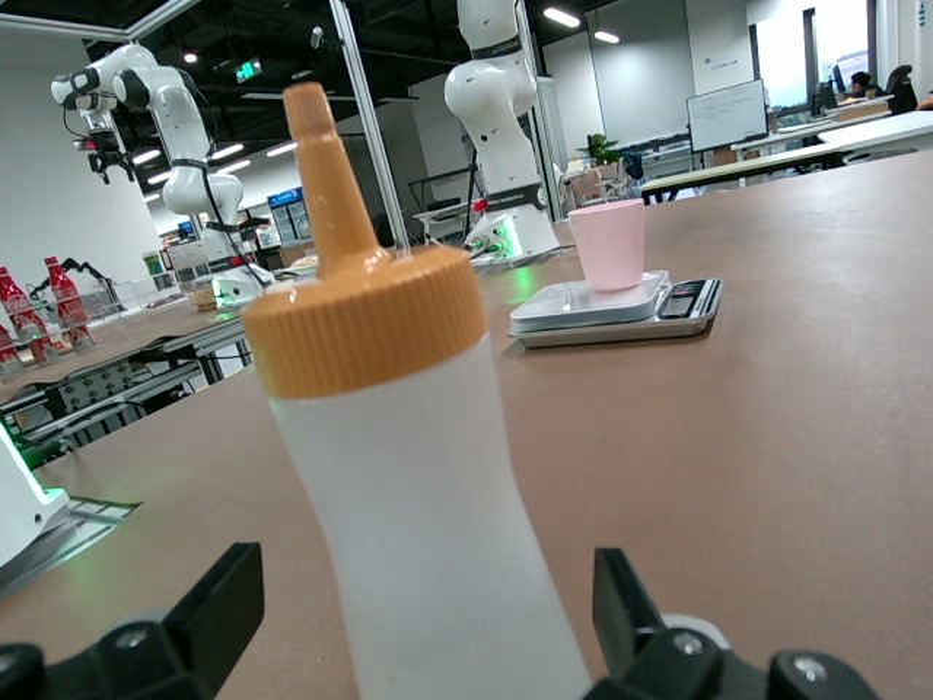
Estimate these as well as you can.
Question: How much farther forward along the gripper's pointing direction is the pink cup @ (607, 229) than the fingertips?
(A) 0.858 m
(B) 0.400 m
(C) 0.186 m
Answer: B

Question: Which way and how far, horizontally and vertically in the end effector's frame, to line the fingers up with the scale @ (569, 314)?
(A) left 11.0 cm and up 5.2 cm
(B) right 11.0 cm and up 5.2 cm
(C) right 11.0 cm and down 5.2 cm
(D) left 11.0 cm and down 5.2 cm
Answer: B

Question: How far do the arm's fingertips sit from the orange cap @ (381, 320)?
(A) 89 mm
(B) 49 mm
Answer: A

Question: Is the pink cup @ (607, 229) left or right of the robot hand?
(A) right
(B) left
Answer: A

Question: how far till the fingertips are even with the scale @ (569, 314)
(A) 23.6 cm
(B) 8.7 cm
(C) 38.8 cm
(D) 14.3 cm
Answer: C

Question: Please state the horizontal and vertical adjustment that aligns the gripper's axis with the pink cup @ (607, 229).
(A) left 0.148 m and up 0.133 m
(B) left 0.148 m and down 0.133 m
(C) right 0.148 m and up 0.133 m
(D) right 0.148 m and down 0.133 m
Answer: C

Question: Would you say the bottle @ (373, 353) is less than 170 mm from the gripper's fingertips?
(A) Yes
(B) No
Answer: A

